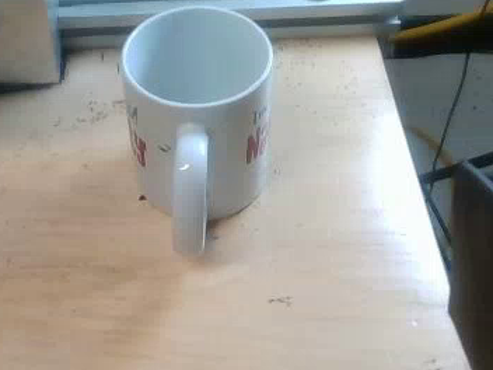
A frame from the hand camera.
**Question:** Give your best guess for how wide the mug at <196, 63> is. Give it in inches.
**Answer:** Something like 2.9 inches.

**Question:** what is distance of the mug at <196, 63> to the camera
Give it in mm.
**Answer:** I'd say 494 millimetres.

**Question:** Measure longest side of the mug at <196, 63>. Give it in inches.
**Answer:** I make the mug at <196, 63> about 5.3 inches.

